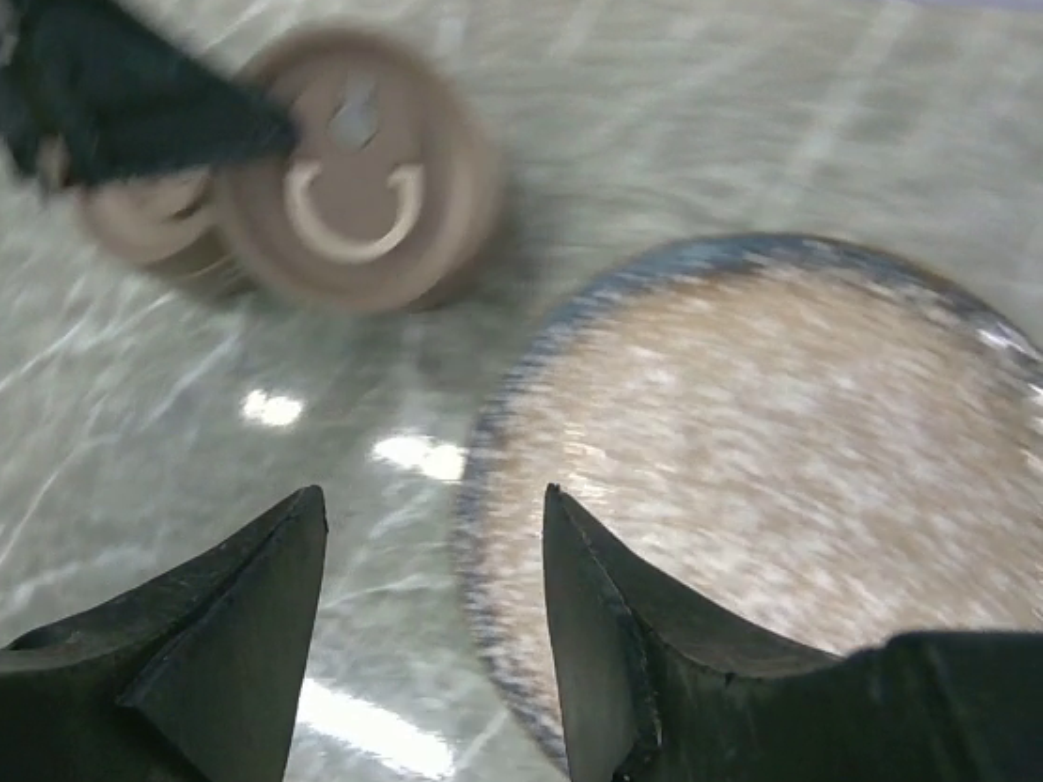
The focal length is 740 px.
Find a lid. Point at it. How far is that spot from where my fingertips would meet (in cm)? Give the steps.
Where the fingertips would meet: pixel (428, 507), depth ≈ 14.9 cm
Lid: pixel (356, 222), depth ≈ 30.9 cm
Forward = object depth - fingertip depth = 30.9 - 14.9 = 16.0 cm
Right of the fingertips ≈ -3.6 cm
Down from the fingertips ≈ -9.9 cm
Straight-line distance = √(forward² + right² + down²) = √(16.0² + (-3.6)² + (-9.9)²) = 19.2 cm
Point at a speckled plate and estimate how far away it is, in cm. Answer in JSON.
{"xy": [799, 420], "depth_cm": 33.7}
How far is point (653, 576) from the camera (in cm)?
9.7
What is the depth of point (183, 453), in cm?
42.8
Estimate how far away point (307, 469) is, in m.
0.406
